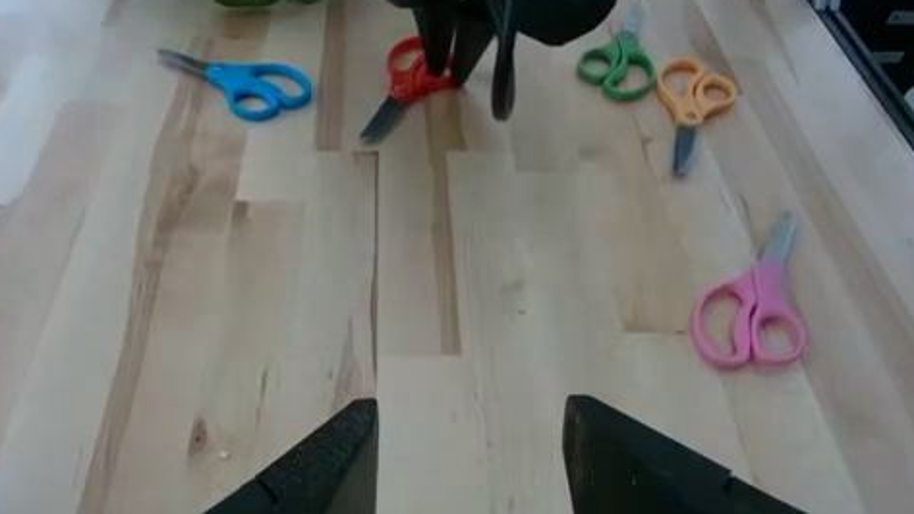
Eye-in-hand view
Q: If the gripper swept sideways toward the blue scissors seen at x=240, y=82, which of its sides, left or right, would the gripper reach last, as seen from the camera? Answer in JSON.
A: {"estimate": "left"}
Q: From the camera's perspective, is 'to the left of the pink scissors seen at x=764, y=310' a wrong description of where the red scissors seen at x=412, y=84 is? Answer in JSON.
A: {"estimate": "no"}
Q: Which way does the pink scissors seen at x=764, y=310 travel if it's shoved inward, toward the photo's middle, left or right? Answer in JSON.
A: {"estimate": "left"}
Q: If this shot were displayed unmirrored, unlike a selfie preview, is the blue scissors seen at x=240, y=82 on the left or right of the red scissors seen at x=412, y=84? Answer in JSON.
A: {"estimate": "left"}
